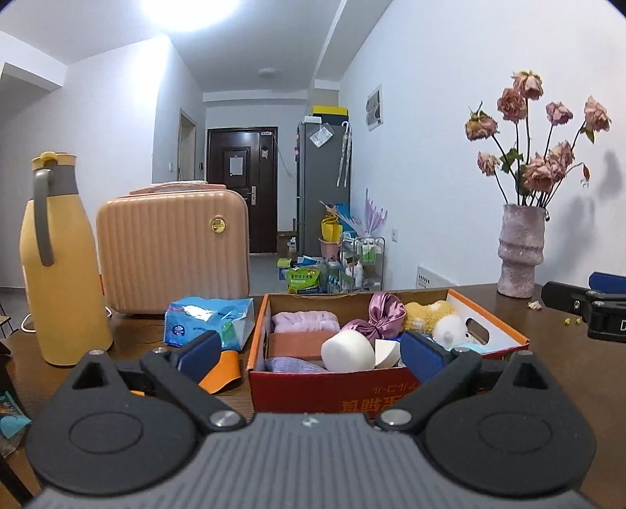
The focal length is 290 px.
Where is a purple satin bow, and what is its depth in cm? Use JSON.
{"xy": [381, 314], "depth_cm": 42.9}
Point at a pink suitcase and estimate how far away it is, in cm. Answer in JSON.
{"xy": [172, 250], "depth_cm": 47.1}
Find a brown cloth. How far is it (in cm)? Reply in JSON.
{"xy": [297, 342], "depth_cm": 37.7}
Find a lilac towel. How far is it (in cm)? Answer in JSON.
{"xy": [305, 321], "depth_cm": 42.6}
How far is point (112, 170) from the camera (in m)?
2.17
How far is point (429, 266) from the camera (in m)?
1.50
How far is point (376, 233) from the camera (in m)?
2.31
